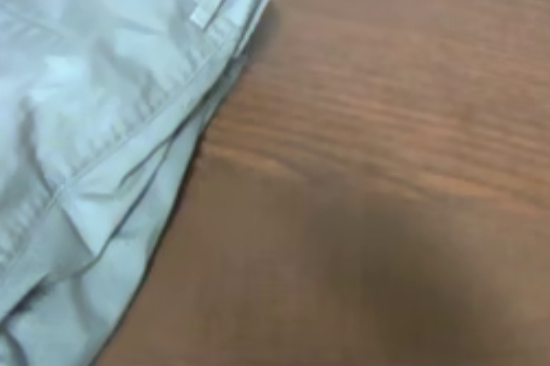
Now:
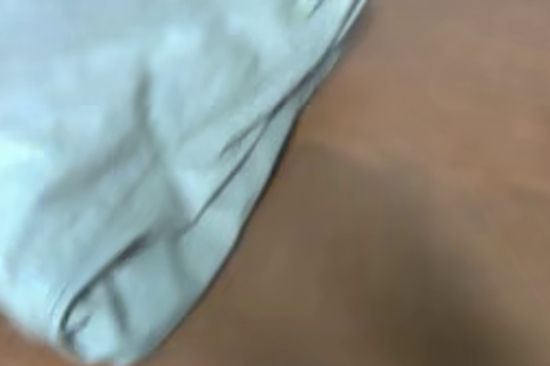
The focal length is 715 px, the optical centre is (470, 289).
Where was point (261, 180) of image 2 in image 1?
[167, 207]
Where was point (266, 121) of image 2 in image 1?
[168, 143]
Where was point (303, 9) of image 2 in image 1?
[198, 22]
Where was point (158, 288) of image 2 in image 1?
[63, 333]
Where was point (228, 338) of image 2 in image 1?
out of view
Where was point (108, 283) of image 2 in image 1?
[7, 335]
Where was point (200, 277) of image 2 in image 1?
[108, 315]
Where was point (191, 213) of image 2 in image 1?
[94, 249]
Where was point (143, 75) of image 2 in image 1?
[26, 110]
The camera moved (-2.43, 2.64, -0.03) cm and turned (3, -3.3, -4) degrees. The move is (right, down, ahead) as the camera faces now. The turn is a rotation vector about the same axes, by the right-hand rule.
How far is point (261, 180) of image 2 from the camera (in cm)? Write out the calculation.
Match in image 1: (167, 207)
Lens distortion: small
Corrected for the turn = (167, 207) rotated by (-3, 3.3, 4) degrees = (221, 227)
Shift in y = 227 - 180 = 47 px
Pixels from centre = 227 - 289 = -62 px
Depth = (focal length × move down - pixels from centre × move ahead) / shift = (715 × 2.64 - (-62) × (-0.03)) / 47 = (1887.6 - 1.86) / 47 = 1885.74 / 47 = 40.1 cm
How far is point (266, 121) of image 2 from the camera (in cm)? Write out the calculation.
Match in image 1: (168, 143)
Lens distortion: small
Corrected for the turn = (168, 143) rotated by (-3, 3.3, 4) degrees = (227, 166)
Shift in y = 166 - 121 = 45 px
Pixels from centre = 166 - 289 = -123 px
Depth = (focal length × move down - pixels from centre × move ahead) / shift = (715 × 2.64 - (-123) × (-0.03)) / 45 = (1887.6 - 3.69) / 45 = 1883.91 / 45 = 41.9 cm
